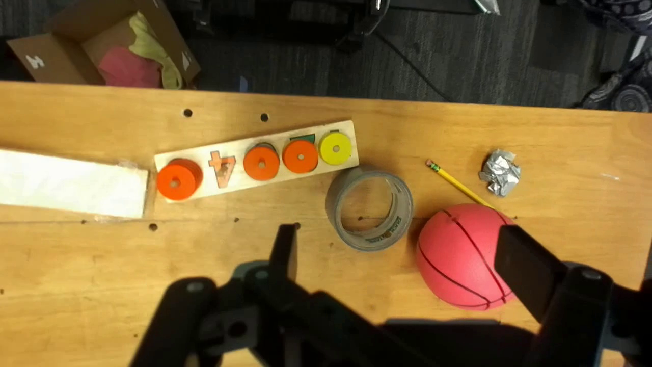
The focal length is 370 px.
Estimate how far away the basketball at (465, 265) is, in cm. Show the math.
Real span ≈ 11.0 cm
Edges: (464, 204), (466, 309)
Apparent span = √((466 − 464)² + (309 − 204)²) = 105 px
Depth = focal length × real span ÷ apparent span = 370 × 11.0 ÷ 105 = 38.8 cm
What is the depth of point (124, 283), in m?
0.419
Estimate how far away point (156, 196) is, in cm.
40.5
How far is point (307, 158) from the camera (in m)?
0.394
